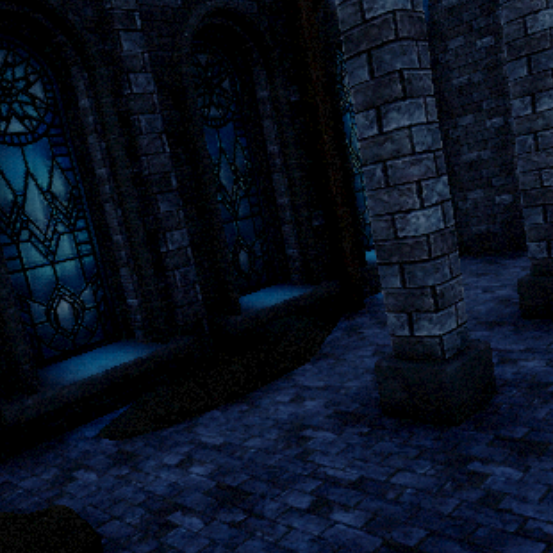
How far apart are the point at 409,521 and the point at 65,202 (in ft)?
17.2

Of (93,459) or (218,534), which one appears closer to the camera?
(218,534)

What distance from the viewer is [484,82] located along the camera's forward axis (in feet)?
38.9

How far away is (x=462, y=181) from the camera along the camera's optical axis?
1255 centimetres

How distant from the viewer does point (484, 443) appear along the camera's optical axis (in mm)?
4284

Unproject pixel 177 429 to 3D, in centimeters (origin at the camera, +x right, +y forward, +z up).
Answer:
(-102, 564, -156)

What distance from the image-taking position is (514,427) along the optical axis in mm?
4459

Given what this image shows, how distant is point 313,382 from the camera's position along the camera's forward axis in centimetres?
631

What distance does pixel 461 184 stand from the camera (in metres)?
12.6

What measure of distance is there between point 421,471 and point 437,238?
5.83 feet

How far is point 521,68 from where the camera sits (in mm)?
6751

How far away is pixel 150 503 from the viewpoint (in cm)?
418

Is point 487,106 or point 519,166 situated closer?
point 519,166

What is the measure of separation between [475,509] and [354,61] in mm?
3308

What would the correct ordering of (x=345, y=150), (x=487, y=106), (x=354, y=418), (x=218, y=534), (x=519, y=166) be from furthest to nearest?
1. (x=487, y=106)
2. (x=345, y=150)
3. (x=519, y=166)
4. (x=354, y=418)
5. (x=218, y=534)

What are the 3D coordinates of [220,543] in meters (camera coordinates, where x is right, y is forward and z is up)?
(-0.37, 3.52, -1.71)

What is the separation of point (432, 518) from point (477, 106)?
1029 centimetres

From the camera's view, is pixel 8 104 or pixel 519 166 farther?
pixel 519 166

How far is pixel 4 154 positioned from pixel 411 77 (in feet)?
14.4

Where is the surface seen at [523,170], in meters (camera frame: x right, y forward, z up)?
(2.79, 6.95, 1.19)

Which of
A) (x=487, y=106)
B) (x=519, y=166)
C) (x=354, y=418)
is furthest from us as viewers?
(x=487, y=106)

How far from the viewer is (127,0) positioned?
22.9 feet

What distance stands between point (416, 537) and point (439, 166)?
2.78 metres
